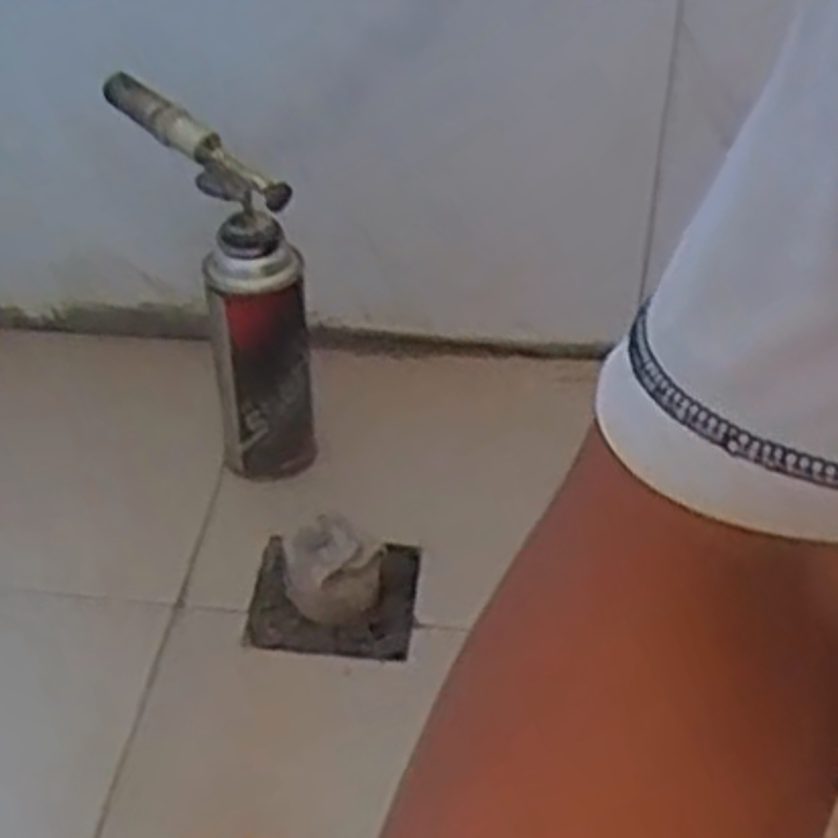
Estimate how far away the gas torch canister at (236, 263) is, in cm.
86.7
